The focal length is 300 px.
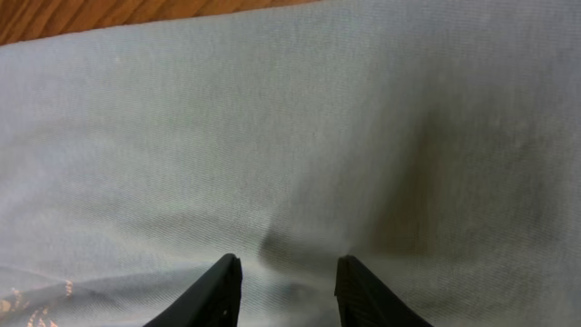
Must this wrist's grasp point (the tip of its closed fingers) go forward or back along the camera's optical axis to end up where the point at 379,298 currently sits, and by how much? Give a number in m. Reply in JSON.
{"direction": "back", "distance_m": 0.031}

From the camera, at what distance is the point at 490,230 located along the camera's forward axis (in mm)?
94

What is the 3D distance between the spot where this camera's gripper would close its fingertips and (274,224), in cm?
2.7

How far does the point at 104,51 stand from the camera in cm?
13.2

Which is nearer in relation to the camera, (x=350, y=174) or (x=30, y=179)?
(x=350, y=174)

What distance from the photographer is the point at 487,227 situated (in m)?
0.10

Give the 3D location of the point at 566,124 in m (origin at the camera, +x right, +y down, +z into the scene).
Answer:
(0.080, -0.011, 0.084)

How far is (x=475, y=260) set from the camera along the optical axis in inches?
3.84

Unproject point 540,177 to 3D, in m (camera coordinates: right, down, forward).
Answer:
(0.076, 0.005, 0.088)

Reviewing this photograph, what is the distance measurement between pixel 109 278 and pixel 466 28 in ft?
0.63

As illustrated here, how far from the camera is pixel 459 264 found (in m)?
0.10

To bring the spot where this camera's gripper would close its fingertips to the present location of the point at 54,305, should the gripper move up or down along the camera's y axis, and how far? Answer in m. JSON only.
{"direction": "down", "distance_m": 0.051}

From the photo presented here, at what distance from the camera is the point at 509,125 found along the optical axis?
0.289ft

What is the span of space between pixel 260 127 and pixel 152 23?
0.212 feet

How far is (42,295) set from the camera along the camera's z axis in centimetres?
17.6

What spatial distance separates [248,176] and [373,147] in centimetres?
5.0

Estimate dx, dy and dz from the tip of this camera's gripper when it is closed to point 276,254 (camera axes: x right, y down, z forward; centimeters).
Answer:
(-0.5, 0.3, 2.6)

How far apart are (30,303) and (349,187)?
21.1 cm

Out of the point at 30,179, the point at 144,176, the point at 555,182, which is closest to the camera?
the point at 555,182

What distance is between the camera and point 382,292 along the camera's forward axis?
6.6 centimetres

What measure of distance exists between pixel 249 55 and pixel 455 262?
0.10 metres

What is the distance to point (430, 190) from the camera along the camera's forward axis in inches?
3.87

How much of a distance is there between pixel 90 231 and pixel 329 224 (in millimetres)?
128

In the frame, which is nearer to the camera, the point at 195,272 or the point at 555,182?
the point at 555,182

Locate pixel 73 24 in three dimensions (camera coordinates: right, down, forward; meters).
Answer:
(-0.099, -0.064, 0.135)

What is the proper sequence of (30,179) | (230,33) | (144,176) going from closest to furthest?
(230,33)
(144,176)
(30,179)
